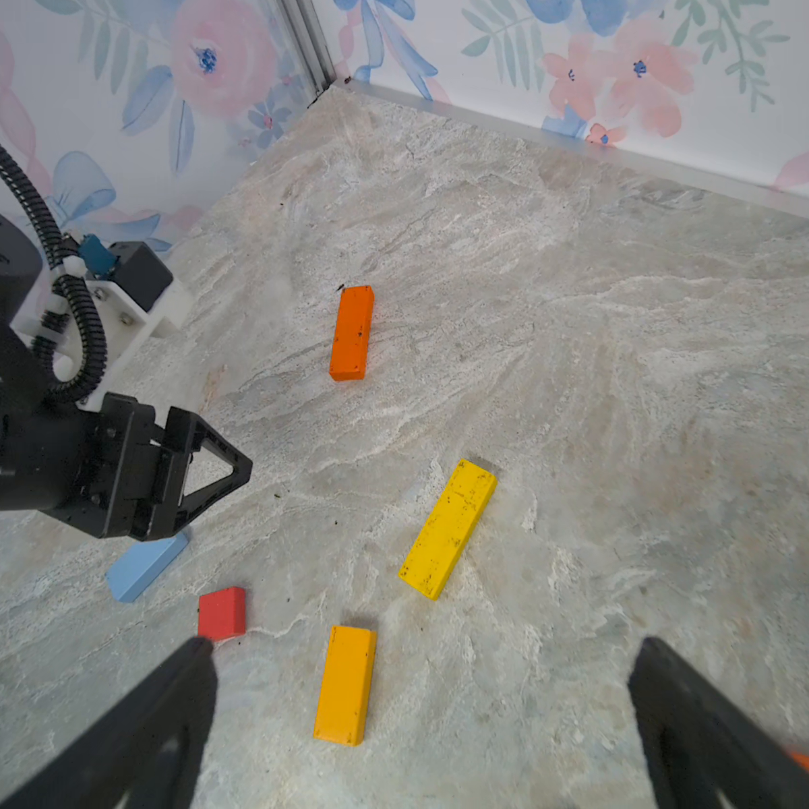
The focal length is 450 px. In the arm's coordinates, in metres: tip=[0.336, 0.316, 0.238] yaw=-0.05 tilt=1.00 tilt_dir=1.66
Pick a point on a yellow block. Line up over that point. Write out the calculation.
Yellow block: pixel (437, 549)
Spot straight below the gripper: (503, 676)
Offset right in the image ~ -0.040 m
Offset up in the image ~ 0.071 m
Image right, in the arm's axes = (cos(yaw), sin(yaw)) = (cos(-0.05), sin(-0.05)) = (0.999, -0.050)
Image up, in the arm's axes = (-sin(yaw), cos(yaw)) = (0.050, 0.999)
Move = offset right * image right + offset up * image up = -0.040 * (0.999, -0.050) + 0.071 * (0.050, 0.999) = (-0.036, 0.073) m
Goal = tip + move = (0.336, 0.316) + (-0.036, 0.073) = (0.300, 0.389) m
Distance to move = sqrt((-0.036)**2 + 0.073**2) = 0.081 m
Lined up already (within 0.02 m)? 0.081 >= 0.02, so no
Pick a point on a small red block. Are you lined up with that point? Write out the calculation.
Small red block: pixel (221, 608)
Spot straight below the gripper: (503, 676)
Offset right in the image ~ -0.198 m
Offset up in the image ~ 0.039 m
Image right, in the arm's axes = (cos(yaw), sin(yaw)) = (cos(-0.05), sin(-0.05)) = (0.999, -0.050)
Image up, in the arm's axes = (-sin(yaw), cos(yaw)) = (0.050, 0.999)
Move = offset right * image right + offset up * image up = -0.198 * (0.999, -0.050) + 0.039 * (0.050, 0.999) = (-0.196, 0.049) m
Goal = tip + move = (0.336, 0.316) + (-0.196, 0.049) = (0.140, 0.365) m
Distance to move = sqrt((-0.196)**2 + 0.049**2) = 0.202 m
Lined up (within 0.02 m)? 0.202 >= 0.02, so no
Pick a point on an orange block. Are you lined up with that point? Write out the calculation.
Orange block: pixel (356, 298)
Spot straight below the gripper: (503, 676)
Offset right in the image ~ -0.115 m
Offset up in the image ~ 0.288 m
Image right, in the arm's axes = (cos(yaw), sin(yaw)) = (cos(-0.05), sin(-0.05)) = (0.999, -0.050)
Image up, in the arm's axes = (-sin(yaw), cos(yaw)) = (0.050, 0.999)
Move = offset right * image right + offset up * image up = -0.115 * (0.999, -0.050) + 0.288 * (0.050, 0.999) = (-0.100, 0.293) m
Goal = tip + move = (0.336, 0.316) + (-0.100, 0.293) = (0.236, 0.609) m
Distance to move = sqrt((-0.100)**2 + 0.293**2) = 0.310 m
Lined up (within 0.02 m)? 0.310 >= 0.02, so no
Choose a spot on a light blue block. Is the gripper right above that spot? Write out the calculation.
Light blue block: pixel (149, 557)
Spot straight below the gripper: (503, 676)
Offset right in the image ~ -0.269 m
Offset up in the image ~ 0.075 m
Image right, in the arm's axes = (cos(yaw), sin(yaw)) = (cos(-0.05), sin(-0.05)) = (0.999, -0.050)
Image up, in the arm's axes = (-sin(yaw), cos(yaw)) = (0.050, 0.999)
Move = offset right * image right + offset up * image up = -0.269 * (0.999, -0.050) + 0.075 * (0.050, 0.999) = (-0.265, 0.088) m
Goal = tip + move = (0.336, 0.316) + (-0.265, 0.088) = (0.071, 0.404) m
Distance to move = sqrt((-0.265)**2 + 0.088**2) = 0.279 m
Lined up (within 0.02 m)? 0.279 >= 0.02, so no
